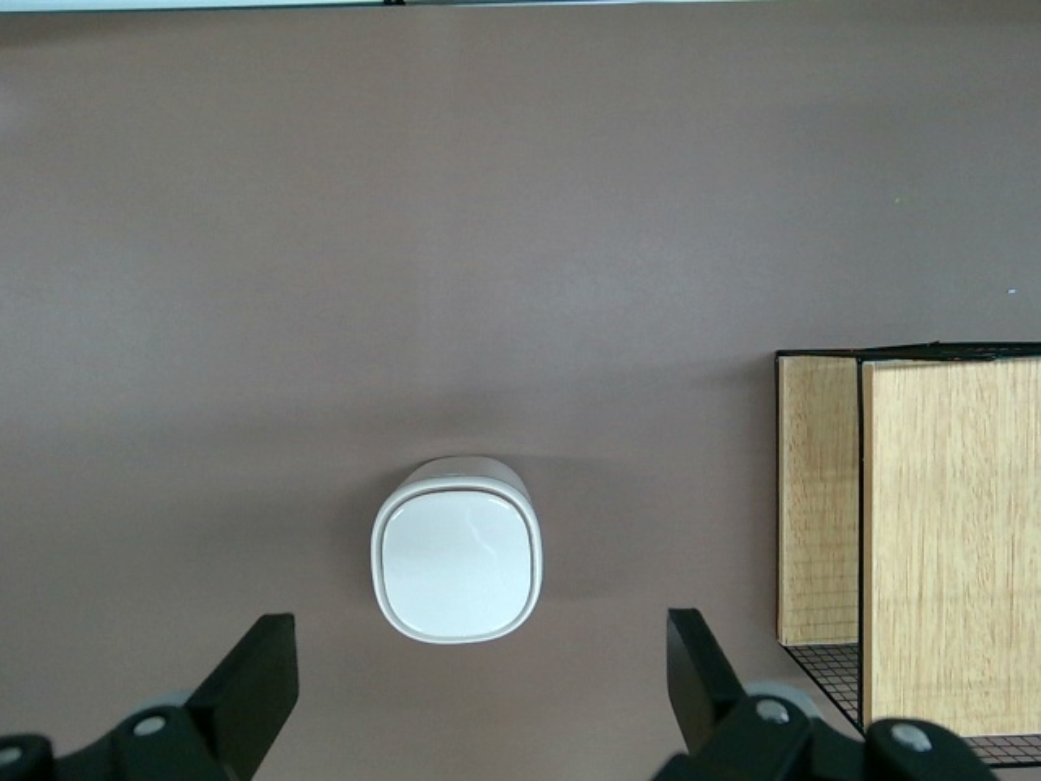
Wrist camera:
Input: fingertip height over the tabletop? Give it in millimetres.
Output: 463 mm
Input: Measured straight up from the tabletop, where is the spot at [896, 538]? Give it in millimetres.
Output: 166 mm
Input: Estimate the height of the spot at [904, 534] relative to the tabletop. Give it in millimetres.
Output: 167 mm
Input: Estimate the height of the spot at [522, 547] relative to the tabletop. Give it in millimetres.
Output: 136 mm
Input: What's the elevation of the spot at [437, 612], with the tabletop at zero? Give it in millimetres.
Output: 138 mm
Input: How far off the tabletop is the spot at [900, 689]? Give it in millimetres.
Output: 167 mm
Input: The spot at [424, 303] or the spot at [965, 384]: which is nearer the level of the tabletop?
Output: The spot at [424, 303]
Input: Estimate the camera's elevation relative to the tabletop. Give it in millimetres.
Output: 614 mm
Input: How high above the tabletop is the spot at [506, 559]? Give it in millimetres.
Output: 136 mm
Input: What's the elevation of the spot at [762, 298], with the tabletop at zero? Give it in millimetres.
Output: 0 mm
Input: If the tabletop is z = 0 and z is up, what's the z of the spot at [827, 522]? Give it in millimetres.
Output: 21 mm
